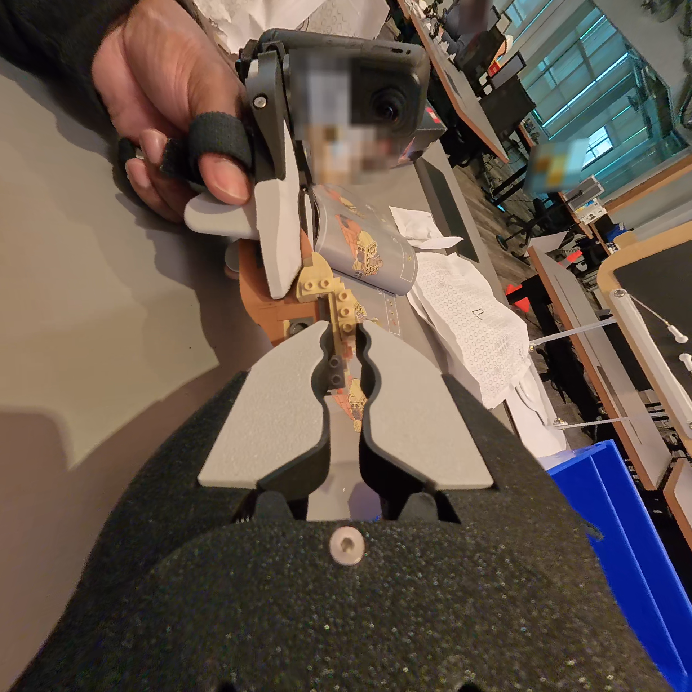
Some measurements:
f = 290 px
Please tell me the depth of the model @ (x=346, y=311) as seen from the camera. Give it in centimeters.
14.1 cm
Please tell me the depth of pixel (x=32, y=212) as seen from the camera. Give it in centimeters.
16.6 cm
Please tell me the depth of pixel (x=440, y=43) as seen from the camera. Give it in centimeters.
242.7 cm
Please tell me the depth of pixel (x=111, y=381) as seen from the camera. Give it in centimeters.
15.8 cm
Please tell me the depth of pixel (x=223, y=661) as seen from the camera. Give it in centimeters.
3.8 cm
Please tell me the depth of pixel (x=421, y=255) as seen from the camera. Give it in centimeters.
40.8 cm
